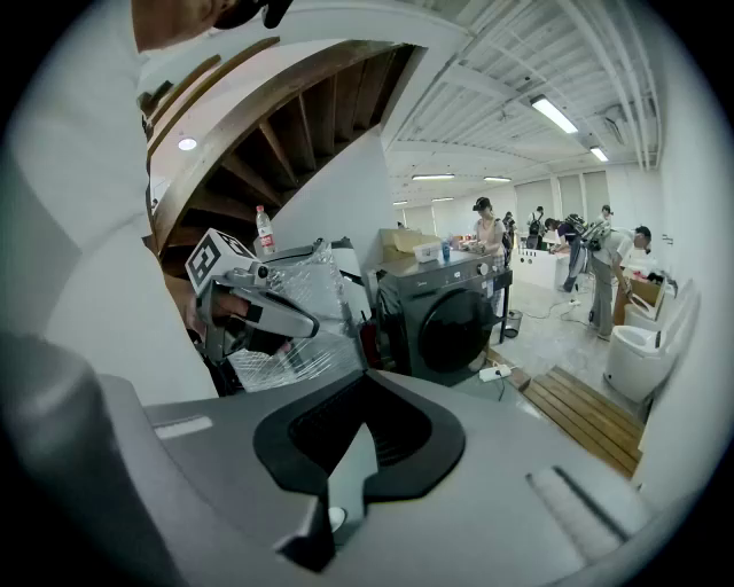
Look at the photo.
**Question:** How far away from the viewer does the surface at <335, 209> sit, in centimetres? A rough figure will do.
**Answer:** 194 cm

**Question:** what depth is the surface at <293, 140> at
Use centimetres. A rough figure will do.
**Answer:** 101 cm

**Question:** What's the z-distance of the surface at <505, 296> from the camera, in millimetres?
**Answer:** 1475 mm

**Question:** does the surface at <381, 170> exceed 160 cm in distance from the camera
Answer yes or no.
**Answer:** Yes

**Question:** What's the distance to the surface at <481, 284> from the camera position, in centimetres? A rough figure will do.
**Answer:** 86 cm

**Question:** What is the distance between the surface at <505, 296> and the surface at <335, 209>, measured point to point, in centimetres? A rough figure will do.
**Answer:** 210 cm

